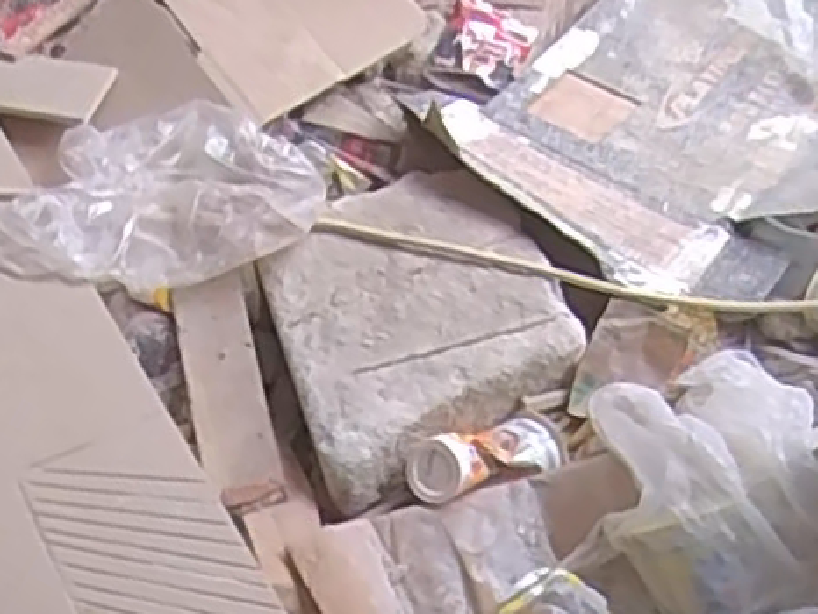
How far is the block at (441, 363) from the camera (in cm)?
77.4
